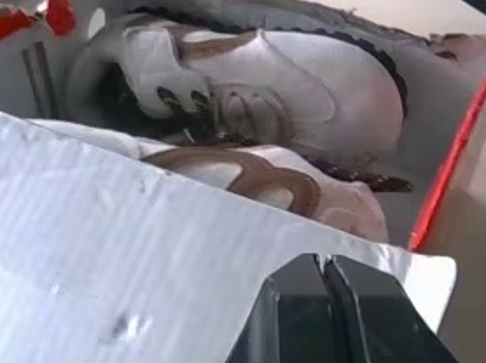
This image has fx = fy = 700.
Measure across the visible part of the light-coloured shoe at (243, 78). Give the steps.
True size: about 12.6 cm
Edge pixels: (89, 42), (402, 115)
Apparent size = sqrt((402 - 89)^2 + (115 - 42)^2) = 321 px
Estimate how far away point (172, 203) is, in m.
0.176
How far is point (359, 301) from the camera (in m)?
0.075
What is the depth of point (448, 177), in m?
0.212
